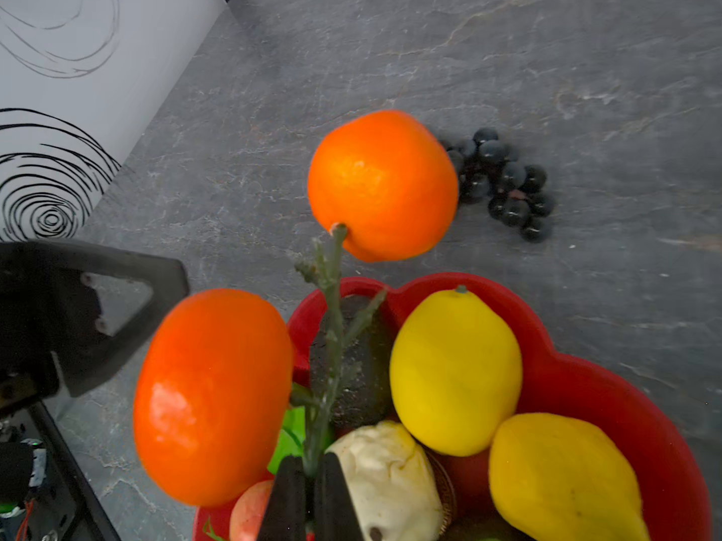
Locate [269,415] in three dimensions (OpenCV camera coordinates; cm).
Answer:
(-2.3, 3.3, 7.9)

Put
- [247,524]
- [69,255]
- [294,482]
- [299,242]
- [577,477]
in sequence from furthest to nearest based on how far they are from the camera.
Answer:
1. [299,242]
2. [247,524]
3. [577,477]
4. [69,255]
5. [294,482]

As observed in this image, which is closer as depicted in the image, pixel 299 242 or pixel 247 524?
pixel 247 524

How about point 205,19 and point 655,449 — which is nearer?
point 655,449

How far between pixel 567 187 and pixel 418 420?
196mm

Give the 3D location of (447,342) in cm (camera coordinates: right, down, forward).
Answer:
(4.1, 3.4, 17.8)

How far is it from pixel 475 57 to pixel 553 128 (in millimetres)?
112

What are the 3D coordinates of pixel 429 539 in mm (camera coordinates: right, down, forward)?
(31, 119, 163)

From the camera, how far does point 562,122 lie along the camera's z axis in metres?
0.295

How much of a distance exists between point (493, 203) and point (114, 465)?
409 mm

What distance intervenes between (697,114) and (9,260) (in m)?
0.405

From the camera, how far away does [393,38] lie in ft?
1.326

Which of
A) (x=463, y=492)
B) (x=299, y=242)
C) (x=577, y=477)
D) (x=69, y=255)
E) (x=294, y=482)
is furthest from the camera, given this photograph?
(x=299, y=242)

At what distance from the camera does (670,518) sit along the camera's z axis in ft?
0.512

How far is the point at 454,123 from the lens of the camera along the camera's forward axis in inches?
12.89

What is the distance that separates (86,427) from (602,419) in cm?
45.1

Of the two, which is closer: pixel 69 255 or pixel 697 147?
pixel 69 255

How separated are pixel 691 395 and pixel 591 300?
61 millimetres

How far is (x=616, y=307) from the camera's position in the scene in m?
0.233

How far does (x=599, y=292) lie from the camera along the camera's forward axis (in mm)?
239

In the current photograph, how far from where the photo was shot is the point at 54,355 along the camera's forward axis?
13.5 centimetres

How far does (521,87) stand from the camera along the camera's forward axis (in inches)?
12.61

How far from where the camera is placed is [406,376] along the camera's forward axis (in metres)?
0.185
